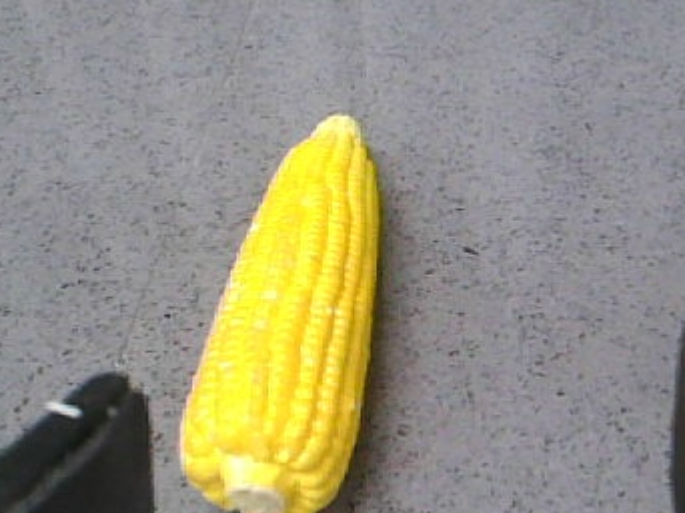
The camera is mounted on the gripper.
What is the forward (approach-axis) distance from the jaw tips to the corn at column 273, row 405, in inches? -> ~5.3 in
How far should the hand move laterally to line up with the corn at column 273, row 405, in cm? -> left 3.9 cm
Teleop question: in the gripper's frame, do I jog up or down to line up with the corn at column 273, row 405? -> down
